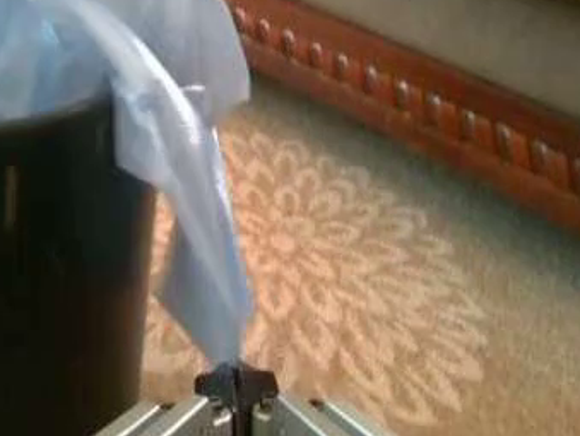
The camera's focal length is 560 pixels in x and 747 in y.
How far away from the viewer does the spot at column 450, row 231 sit? Roughly is fine. Spell it out. Seventy-seven centimetres.
For the spot at column 442, row 269 and the spot at column 337, row 120, whose distance to the camera is larger? The spot at column 337, row 120.
Is the gap between the camera and the spot at column 474, row 416 smaller than 35 centimetres? Yes or no? No.
Is the spot at column 411, row 110 less than 170 centimetres from the camera? Yes or no? Yes.
What's the range from the camera to the spot at column 255, row 216? Roughly is fine. Spell it out. Sixty-eight centimetres.
For this image, determine the depth of the spot at column 317, row 235. Roughly is fine. Spell it out. Sixty-eight centimetres.
